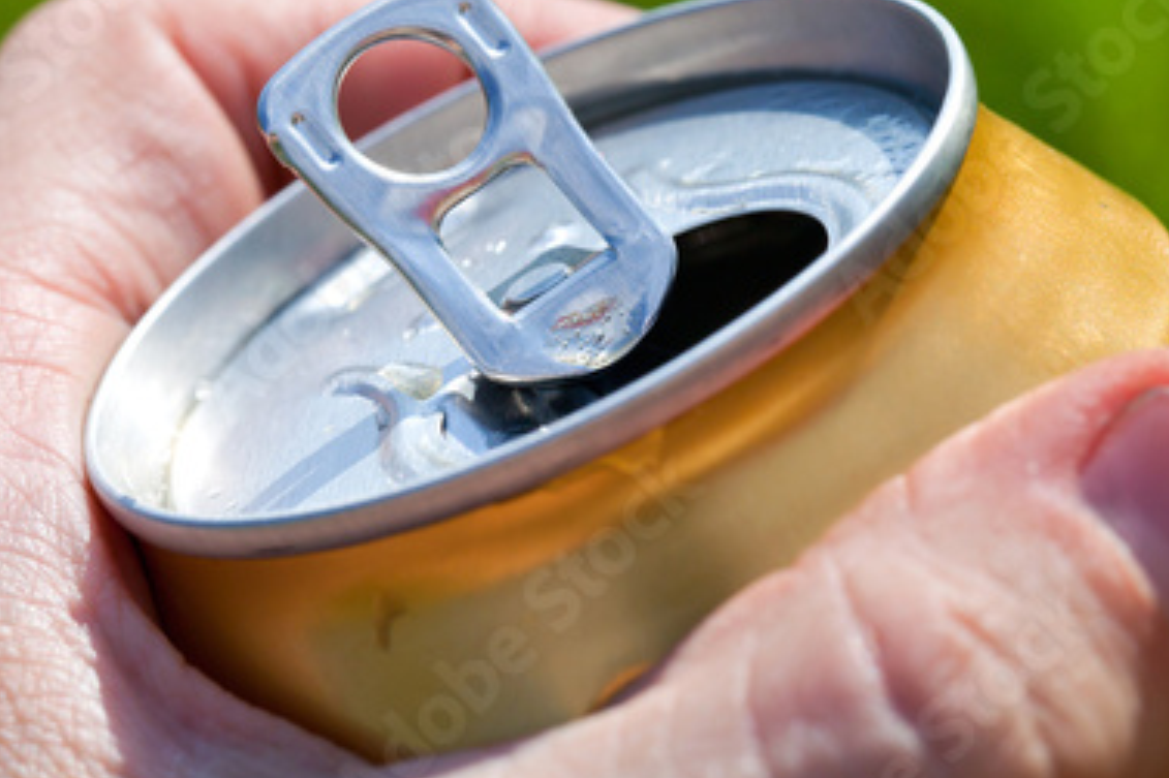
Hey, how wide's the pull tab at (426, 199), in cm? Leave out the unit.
1.3

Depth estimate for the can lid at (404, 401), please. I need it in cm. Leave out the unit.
16.0

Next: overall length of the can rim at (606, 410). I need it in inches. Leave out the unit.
1.8

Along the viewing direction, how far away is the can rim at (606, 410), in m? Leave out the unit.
0.140

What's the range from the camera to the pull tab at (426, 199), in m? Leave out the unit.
0.160

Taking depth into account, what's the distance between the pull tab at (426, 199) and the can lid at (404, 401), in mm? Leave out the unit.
11

